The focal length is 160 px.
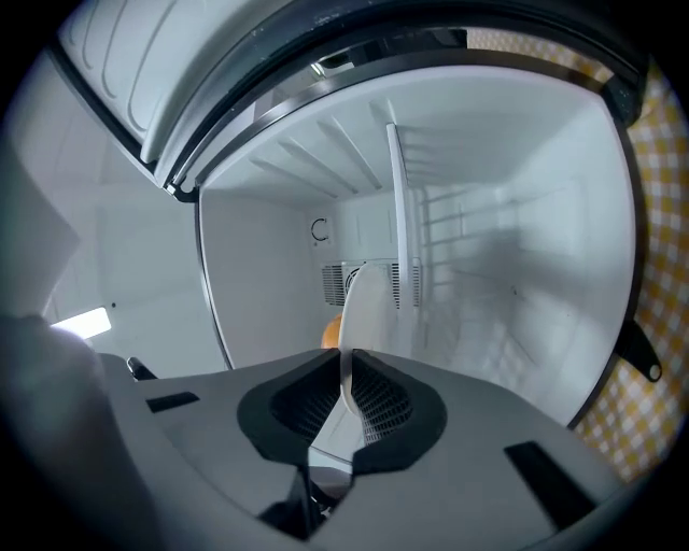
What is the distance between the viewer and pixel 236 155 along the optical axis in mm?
120

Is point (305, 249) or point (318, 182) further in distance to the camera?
point (305, 249)

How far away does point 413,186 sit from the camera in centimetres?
24.4

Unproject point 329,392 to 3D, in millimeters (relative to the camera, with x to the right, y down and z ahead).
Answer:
(-11, 78, 92)

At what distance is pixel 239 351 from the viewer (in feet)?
0.71

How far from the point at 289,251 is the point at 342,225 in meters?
0.12

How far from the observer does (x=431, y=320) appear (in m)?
0.28

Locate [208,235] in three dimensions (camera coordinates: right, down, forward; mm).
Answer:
(-186, -51, 179)

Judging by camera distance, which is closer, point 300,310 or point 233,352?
point 233,352

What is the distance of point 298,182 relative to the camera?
20.0 cm

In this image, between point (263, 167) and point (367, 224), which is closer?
point (263, 167)

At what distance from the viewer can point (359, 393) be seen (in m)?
0.10

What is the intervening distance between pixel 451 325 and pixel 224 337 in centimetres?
38.2

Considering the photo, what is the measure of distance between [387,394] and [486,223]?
0.29 m

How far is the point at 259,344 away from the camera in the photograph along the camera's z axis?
249 mm

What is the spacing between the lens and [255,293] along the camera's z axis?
247mm

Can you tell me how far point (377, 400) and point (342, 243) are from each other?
11.03 inches
